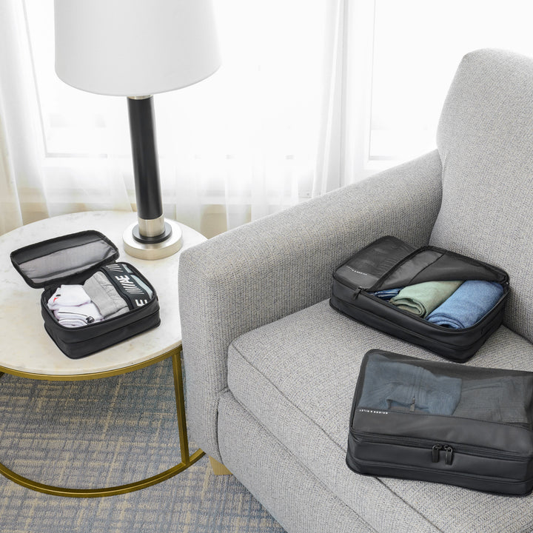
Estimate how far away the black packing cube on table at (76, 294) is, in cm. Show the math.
Endpoints: (63, 235), (117, 344)
Physical size ~ 27.5 cm
Size in the image = sqrt((117 - 63)**2 + (344 - 235)**2) = 122 px
Focal length ~ 720 px
Distance from the camera = focal length * physical size / size in the image = 720 * 27.5 / 122 = 162.3 cm
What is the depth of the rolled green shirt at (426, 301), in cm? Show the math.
Endpoints: (389, 301), (461, 281)
Physical size ~ 14.6 cm
Size in the image = sqrt((461 - 389)**2 + (301 - 281)**2) = 75 px
Distance from the camera = focal length * physical size / size in the image = 720 * 14.6 / 75 = 140.2 cm
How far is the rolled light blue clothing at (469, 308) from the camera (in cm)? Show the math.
Endpoints: (425, 319), (503, 288)
Physical size ~ 16.3 cm
Size in the image = sqrt((503 - 425)**2 + (319 - 288)**2) = 84 px
Distance from the camera = focal length * physical size / size in the image = 720 * 16.3 / 84 = 139.7 cm
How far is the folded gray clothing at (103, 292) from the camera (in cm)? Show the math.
Endpoints: (93, 274), (119, 315)
Physical size ~ 10.5 cm
Size in the image = sqrt((119 - 93)**2 + (315 - 274)**2) = 49 px
Distance from the camera = focal length * physical size / size in the image = 720 * 10.5 / 49 = 154.3 cm
